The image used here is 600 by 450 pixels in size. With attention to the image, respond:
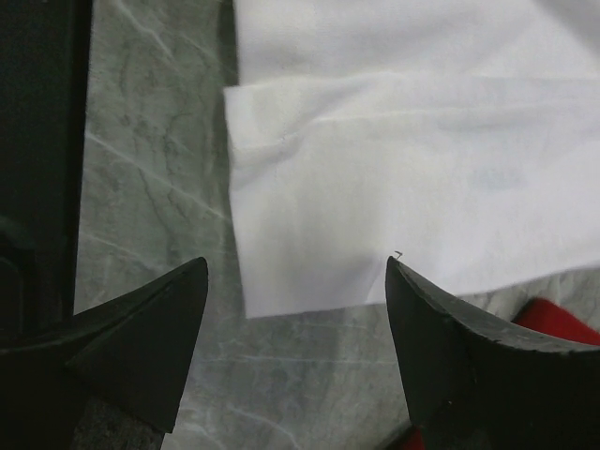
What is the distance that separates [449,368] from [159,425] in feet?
0.26

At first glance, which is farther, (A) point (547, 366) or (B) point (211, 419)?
(B) point (211, 419)

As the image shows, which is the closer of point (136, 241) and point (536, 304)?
point (136, 241)

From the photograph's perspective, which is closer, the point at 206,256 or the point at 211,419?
the point at 206,256

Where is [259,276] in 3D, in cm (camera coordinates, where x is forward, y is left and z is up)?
(15.6, 2.0, -2.2)

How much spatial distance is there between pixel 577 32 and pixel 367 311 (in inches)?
6.07

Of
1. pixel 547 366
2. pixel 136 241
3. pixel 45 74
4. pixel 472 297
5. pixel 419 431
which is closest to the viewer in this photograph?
pixel 547 366

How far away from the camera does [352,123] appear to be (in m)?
0.15

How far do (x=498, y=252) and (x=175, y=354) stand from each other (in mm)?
146

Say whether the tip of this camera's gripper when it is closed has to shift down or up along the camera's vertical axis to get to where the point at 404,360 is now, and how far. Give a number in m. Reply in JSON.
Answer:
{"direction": "down", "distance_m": 0.026}

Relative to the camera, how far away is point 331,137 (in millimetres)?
152

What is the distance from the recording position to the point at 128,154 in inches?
5.63

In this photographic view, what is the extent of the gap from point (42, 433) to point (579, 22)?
0.22 m

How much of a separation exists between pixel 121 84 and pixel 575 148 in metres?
0.20

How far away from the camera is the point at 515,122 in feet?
0.53

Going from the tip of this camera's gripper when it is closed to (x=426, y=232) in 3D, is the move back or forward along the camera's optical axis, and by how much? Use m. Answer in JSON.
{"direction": "forward", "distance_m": 0.019}

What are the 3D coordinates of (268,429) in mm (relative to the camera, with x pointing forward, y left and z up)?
(207, 22, -117)

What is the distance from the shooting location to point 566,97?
16.3cm

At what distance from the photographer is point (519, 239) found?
173mm

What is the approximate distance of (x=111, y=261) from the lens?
0.16 meters

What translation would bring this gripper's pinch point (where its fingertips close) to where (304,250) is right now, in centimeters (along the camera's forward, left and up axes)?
(1.2, -0.4, 0.6)

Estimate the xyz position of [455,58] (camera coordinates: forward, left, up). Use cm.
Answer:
(14.9, -6.0, 6.7)

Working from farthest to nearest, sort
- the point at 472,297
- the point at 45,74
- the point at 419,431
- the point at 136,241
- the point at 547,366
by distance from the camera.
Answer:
the point at 472,297 > the point at 136,241 > the point at 45,74 > the point at 419,431 > the point at 547,366

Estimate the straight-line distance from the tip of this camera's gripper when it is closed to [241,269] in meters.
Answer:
0.02

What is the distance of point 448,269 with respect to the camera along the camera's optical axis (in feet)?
0.56

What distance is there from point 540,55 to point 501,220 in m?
0.07

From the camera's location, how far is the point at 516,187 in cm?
17.0
